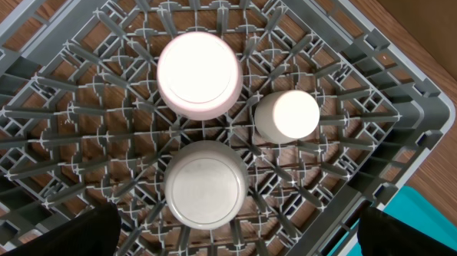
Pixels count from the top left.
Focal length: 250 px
Which way along the left-right axis of the frame is the hand from the pink bowl at pixel [199, 67]?
right

In the photo, does the white cup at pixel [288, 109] need to be moved right or left to come in line with the stationary gripper?
left

In the image, should the pink bowl at pixel [199, 67] move up or down to reach the white cup?
down

Is 8.2 centimetres forward too far, in the sense that the gripper's fingertips would go past the white cup? Answer yes or no.
No.

